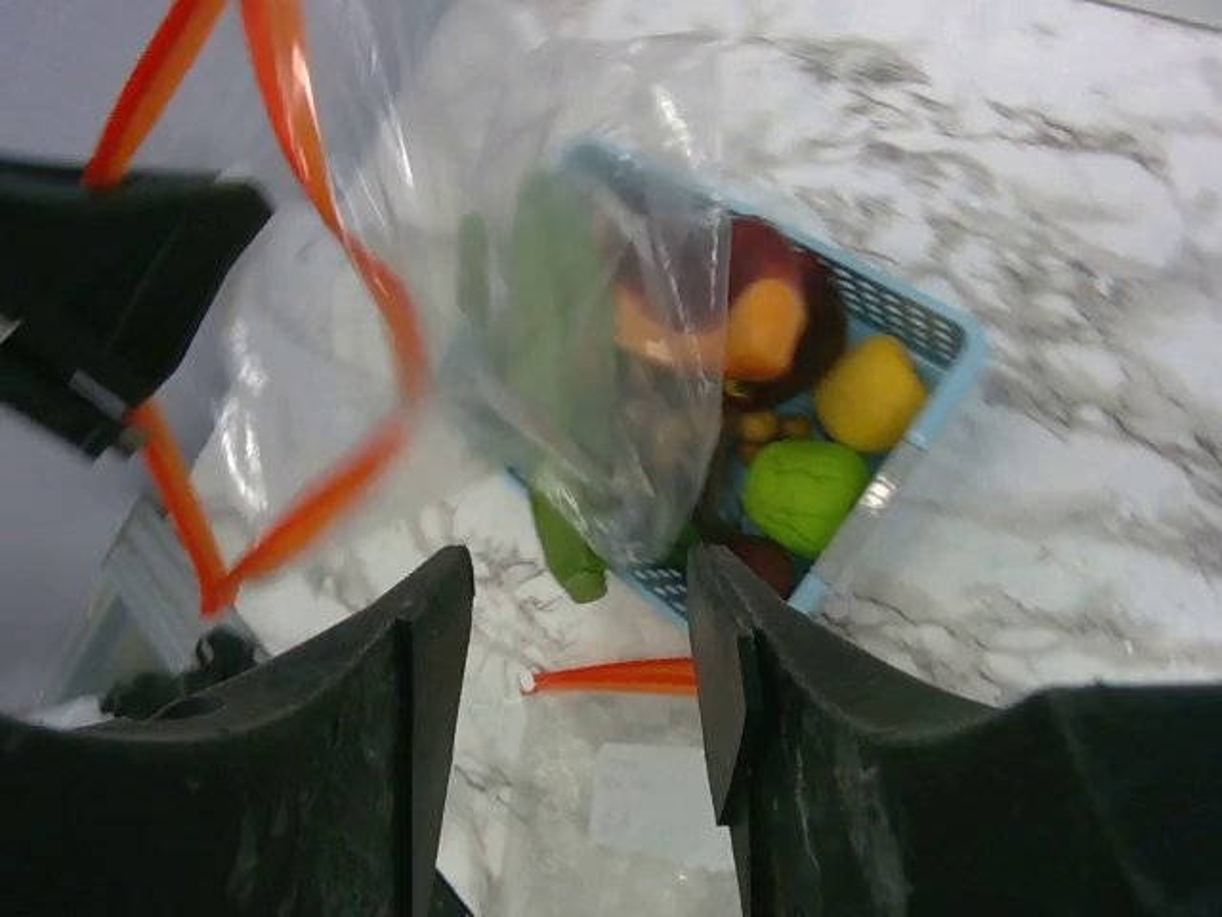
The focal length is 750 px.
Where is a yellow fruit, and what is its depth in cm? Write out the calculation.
Position in the image: (871, 396)
Edges: (832, 437), (909, 360)
Size in pixels = √((909 − 832)² + (437 − 360)²) = 109 px
Actual size ≈ 5.7 cm
Depth = focal length × actual size ÷ size in pixels = 750 × 5.7 ÷ 109 = 39.2 cm
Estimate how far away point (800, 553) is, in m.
0.405
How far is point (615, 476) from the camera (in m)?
0.374
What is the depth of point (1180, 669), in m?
0.367
